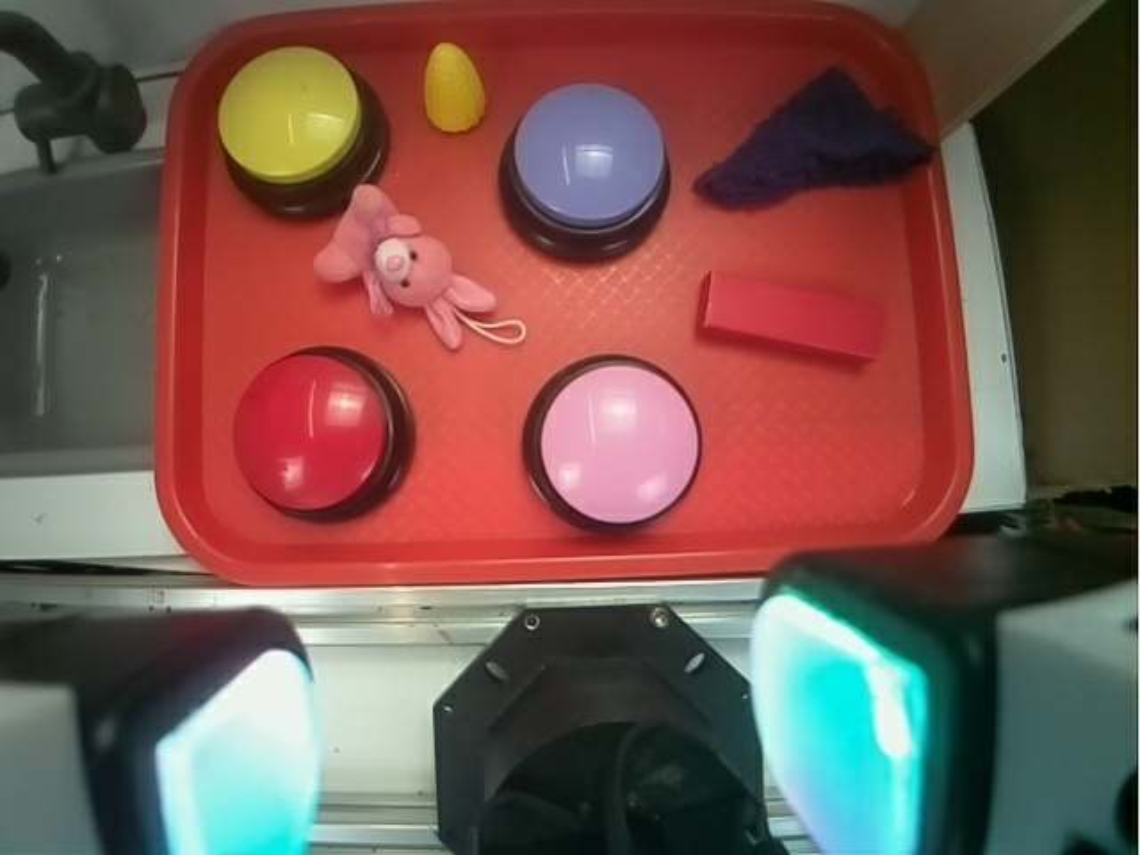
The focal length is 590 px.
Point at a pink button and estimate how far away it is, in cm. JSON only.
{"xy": [611, 442], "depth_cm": 27.3}
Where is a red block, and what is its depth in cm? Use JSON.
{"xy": [791, 316], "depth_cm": 29.6}
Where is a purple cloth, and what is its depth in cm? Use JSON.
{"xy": [816, 139], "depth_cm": 30.0}
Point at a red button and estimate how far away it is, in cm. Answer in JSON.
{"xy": [317, 431], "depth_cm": 26.7}
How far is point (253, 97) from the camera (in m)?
0.269
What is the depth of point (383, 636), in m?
0.298
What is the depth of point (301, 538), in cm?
30.2
